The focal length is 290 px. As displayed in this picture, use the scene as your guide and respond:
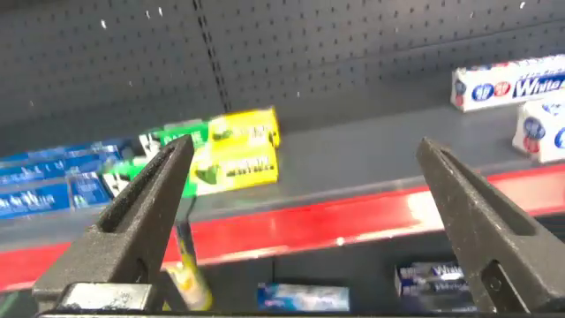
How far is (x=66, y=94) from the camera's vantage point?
0.37 m

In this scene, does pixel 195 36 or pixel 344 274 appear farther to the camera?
pixel 344 274

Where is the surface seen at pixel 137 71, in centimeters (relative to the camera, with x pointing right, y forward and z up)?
(-19.2, 37.9, 12.1)

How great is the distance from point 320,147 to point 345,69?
16.5 cm

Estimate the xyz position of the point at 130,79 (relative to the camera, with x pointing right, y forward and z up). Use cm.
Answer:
(-20.3, 38.2, 11.2)

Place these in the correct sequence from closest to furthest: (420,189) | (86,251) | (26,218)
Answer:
(86,251) → (420,189) → (26,218)

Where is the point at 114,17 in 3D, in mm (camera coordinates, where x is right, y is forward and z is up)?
(-199, 338, 172)

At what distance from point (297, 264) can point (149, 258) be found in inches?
25.26

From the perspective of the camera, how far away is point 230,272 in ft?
2.33

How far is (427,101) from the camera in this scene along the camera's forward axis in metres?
0.41

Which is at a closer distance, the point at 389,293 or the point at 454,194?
the point at 454,194

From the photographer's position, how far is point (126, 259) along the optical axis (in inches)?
2.93

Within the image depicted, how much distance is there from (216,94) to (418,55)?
1.052 feet

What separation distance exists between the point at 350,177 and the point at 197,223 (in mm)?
164

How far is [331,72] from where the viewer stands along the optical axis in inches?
17.87

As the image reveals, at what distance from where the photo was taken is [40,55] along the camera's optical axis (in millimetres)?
346

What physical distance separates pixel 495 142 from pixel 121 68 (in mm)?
455

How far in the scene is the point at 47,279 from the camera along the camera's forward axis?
0.217 ft

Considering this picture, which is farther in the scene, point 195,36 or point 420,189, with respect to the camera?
point 195,36

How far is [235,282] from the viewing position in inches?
27.02

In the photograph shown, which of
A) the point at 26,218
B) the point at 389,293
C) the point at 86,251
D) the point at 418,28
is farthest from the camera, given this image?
the point at 389,293

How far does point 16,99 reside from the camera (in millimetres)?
373

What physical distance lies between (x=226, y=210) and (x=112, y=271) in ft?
0.72
